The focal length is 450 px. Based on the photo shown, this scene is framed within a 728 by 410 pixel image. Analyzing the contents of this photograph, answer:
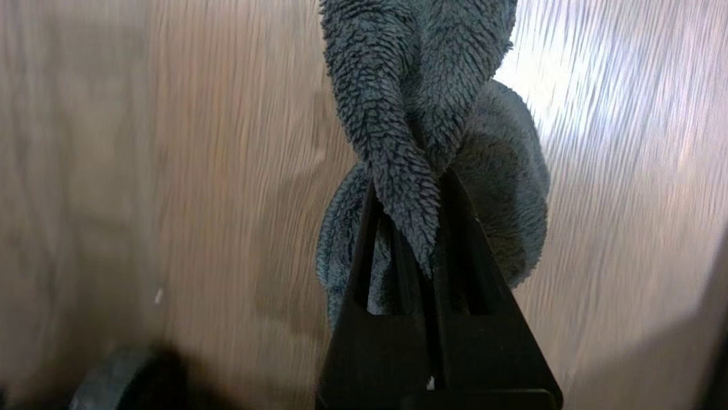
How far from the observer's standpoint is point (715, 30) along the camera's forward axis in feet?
1.26

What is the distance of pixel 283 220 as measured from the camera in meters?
0.50

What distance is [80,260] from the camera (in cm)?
56.8

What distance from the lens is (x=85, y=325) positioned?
59.6cm

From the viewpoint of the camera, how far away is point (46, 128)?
0.52m

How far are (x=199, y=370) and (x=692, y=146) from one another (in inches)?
24.27

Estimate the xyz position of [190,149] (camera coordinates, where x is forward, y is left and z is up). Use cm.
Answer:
(49.7, 19.4, 6.3)

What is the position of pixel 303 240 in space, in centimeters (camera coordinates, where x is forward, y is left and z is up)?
(50.5, 6.9, -3.8)

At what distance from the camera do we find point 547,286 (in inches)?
18.68

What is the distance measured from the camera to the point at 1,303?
2.007ft

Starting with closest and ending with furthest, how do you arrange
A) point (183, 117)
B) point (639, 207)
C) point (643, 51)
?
point (643, 51), point (639, 207), point (183, 117)

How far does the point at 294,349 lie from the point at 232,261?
0.427 ft

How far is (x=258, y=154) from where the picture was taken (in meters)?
0.49

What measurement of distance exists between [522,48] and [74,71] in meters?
0.48

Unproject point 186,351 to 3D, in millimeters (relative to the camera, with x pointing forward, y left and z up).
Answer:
(577, 227, -185)

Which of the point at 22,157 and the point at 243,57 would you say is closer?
the point at 243,57

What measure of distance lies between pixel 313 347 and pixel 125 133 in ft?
1.08

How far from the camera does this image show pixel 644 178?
429mm

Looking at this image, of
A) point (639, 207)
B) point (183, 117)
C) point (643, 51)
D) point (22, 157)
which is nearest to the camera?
point (643, 51)

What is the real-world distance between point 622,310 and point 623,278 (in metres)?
0.04

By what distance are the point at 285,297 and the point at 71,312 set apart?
11.88 inches

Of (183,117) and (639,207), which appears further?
(183,117)
